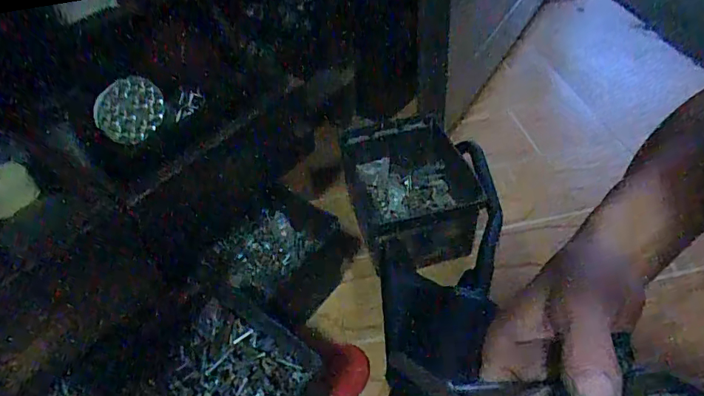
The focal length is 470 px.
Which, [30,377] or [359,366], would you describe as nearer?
[30,377]

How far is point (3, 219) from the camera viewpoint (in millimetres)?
519

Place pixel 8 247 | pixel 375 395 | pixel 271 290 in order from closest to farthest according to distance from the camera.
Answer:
pixel 8 247 → pixel 375 395 → pixel 271 290

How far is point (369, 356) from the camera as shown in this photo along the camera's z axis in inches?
25.66

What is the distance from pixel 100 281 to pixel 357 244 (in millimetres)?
363

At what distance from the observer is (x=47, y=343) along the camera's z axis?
524 millimetres

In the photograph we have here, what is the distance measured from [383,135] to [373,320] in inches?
10.77

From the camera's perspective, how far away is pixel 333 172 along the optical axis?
0.727 meters

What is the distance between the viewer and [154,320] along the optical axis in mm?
565

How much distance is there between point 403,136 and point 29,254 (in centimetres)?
50.4

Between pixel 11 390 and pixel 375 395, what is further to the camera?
pixel 375 395

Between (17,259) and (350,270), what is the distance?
1.425 ft

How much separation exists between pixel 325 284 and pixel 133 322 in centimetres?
27.8

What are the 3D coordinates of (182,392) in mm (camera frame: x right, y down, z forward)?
(-192, 221, 537)

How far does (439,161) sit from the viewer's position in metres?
0.777

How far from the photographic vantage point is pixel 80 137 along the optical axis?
56.4 cm

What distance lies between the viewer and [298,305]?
27.71 inches

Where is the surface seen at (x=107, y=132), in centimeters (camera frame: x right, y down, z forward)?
(-30.1, -8.1, 58.3)

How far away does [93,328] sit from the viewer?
0.534 metres

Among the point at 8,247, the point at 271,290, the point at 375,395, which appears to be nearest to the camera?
the point at 8,247

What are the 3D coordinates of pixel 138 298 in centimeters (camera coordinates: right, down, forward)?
(-25.6, 12.0, 56.8)

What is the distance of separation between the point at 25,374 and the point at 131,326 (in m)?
0.113

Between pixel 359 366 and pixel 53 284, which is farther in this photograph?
pixel 359 366
